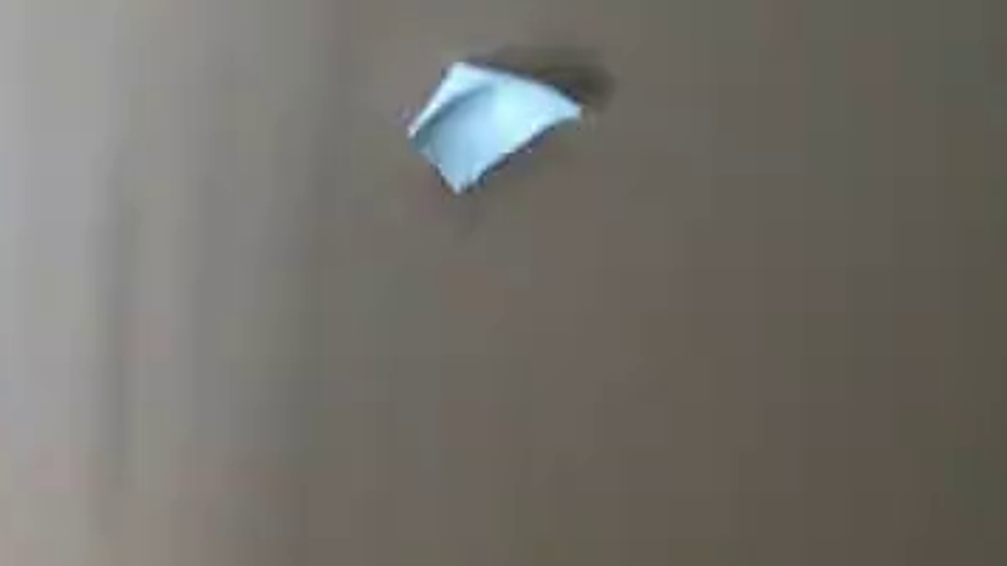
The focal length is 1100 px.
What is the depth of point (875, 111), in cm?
50.1
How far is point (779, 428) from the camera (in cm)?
55.8
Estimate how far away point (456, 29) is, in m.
0.49
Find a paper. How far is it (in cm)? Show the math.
Position in the image: (485, 111)
Edges: (422, 152), (533, 80)
Size in the image = √((533 - 422)² + (152 - 80)²) = 132 px
Physical size ≈ 5.9 cm
Depth = focal length × physical size / size in the image = 1100 × 5.9 / 132 = 49.2 cm
